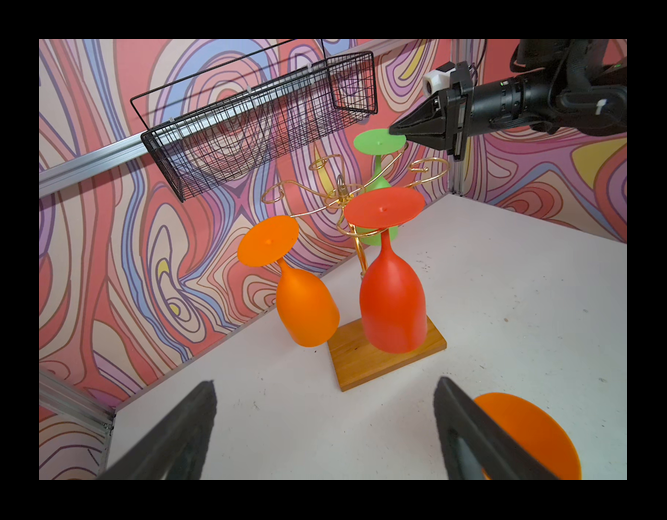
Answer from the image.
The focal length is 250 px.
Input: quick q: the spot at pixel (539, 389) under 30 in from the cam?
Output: yes
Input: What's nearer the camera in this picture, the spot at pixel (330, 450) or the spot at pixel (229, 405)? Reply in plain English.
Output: The spot at pixel (330, 450) is in front.
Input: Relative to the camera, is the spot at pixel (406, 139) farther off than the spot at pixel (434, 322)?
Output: no
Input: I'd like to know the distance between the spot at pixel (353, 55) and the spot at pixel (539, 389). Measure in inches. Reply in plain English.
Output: 26.6 in
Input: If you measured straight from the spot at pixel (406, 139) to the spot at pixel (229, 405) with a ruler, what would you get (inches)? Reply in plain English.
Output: About 22.6 in.
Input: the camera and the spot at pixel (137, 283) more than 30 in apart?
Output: no
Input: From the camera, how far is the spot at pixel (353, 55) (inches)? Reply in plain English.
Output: The depth is 20.8 in.
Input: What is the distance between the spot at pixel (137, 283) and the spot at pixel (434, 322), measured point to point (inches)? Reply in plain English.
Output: 25.4 in
